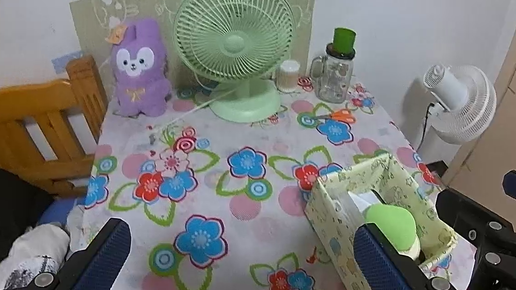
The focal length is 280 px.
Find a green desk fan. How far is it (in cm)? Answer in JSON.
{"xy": [233, 25], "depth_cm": 42.3}
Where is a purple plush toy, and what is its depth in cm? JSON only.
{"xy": [142, 88], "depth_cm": 59.4}
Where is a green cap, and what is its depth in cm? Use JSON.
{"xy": [344, 37], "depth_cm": 56.7}
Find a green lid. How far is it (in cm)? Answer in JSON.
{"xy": [395, 222], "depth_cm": 36.5}
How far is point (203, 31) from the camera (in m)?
0.43
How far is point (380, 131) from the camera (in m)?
0.61
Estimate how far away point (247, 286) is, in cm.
36.8
